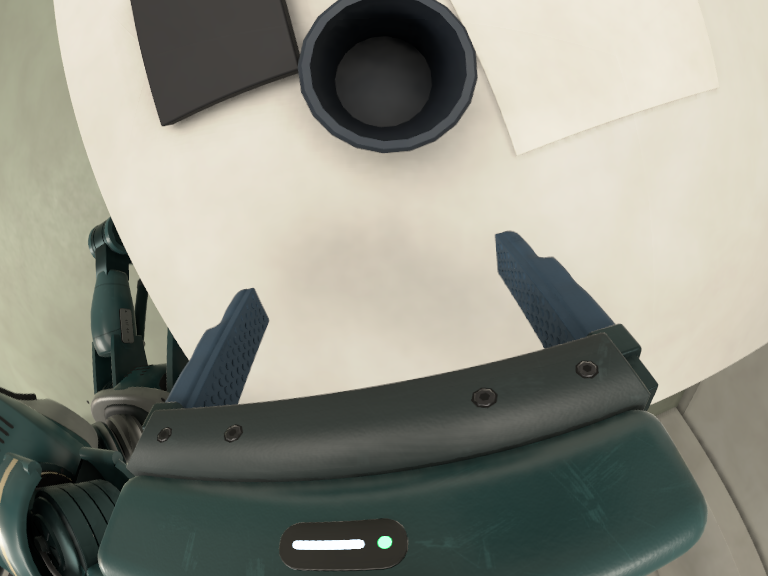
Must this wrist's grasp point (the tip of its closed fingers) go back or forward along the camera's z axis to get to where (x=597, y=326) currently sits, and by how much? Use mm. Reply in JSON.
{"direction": "back", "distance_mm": 73}

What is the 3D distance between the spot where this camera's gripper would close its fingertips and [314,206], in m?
0.16

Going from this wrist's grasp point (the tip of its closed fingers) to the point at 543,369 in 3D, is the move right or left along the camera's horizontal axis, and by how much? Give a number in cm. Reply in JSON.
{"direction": "right", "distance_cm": 3.4}

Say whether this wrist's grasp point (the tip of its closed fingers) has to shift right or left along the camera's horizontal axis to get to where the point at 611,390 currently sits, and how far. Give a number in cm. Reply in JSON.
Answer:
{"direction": "right", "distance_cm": 4.5}

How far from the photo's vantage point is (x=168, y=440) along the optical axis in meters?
0.06

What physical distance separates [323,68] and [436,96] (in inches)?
3.19

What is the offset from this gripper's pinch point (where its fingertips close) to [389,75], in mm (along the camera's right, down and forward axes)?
(8, -161, 79)

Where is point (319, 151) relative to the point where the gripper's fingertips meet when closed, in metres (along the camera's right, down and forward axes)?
(-0.049, -0.110, 0.114)

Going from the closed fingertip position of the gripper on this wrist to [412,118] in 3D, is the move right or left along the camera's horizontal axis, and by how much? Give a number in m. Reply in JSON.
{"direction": "right", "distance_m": 0.026}

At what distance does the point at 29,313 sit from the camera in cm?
126.8

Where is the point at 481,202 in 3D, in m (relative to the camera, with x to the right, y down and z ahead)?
(0.087, -0.076, 0.292)

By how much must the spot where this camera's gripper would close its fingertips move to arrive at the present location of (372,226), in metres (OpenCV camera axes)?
(-0.006, -0.051, 0.150)

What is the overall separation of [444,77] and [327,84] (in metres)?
0.07

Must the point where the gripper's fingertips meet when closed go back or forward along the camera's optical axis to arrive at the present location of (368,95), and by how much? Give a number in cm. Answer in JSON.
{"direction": "forward", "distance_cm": 8.7}

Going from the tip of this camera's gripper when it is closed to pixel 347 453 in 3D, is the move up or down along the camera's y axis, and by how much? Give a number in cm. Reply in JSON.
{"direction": "down", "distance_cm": 3.2}

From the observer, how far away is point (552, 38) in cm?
21.1

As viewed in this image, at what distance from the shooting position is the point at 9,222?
3.221ft

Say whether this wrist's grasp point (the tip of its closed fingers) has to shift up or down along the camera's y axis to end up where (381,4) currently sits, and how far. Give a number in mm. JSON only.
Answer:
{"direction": "up", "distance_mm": 141}

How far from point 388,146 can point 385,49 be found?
0.13 m

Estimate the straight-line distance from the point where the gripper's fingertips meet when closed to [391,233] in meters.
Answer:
0.16
